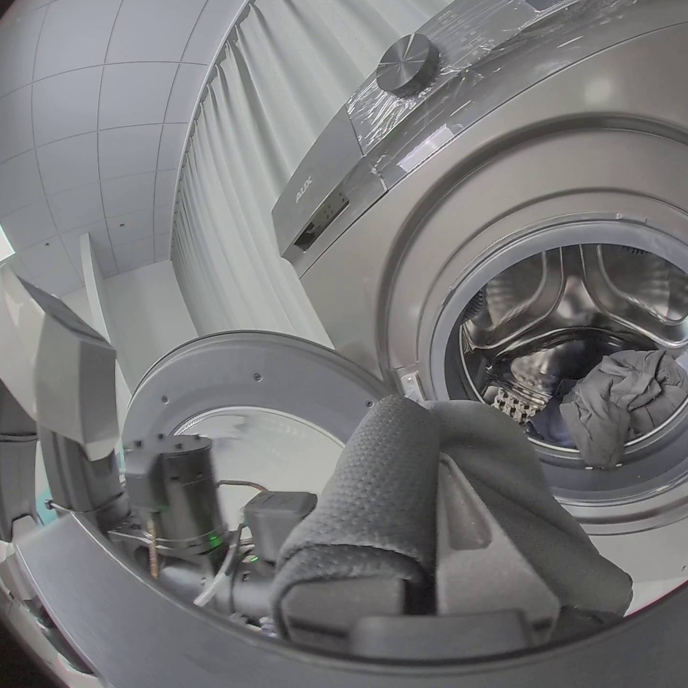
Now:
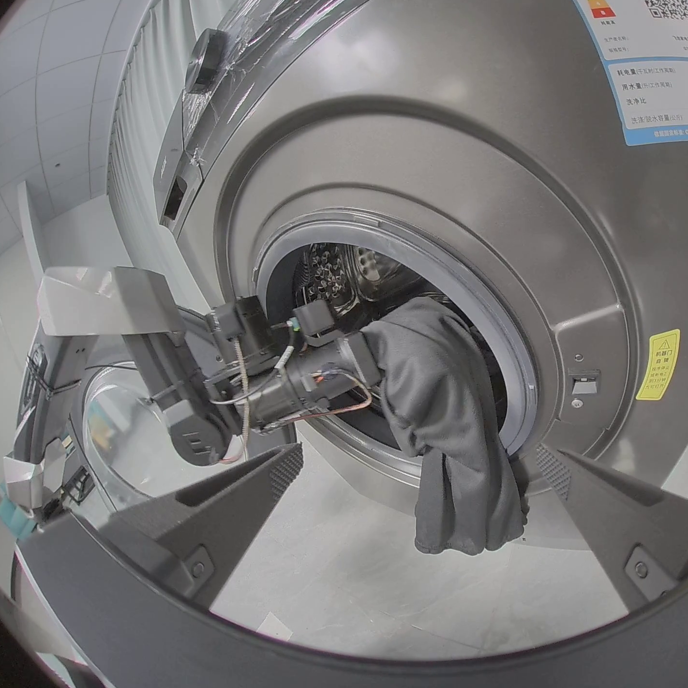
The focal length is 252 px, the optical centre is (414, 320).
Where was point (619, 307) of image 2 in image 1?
out of view
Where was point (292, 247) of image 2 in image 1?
[525, 256]
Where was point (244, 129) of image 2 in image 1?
[475, 133]
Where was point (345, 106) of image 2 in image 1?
[609, 121]
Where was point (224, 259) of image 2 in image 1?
[388, 287]
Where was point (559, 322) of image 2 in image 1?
out of view
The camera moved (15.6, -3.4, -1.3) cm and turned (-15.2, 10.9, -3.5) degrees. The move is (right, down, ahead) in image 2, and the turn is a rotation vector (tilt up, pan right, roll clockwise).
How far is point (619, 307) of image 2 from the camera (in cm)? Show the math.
Match in image 1: out of view, so can't triangulate
Depth by eye ≈ 11.2 cm
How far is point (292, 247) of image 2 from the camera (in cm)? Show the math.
Match in image 1: (525, 256)
Lens distortion: too large to triangulate
Depth by eye ≈ 19.0 cm
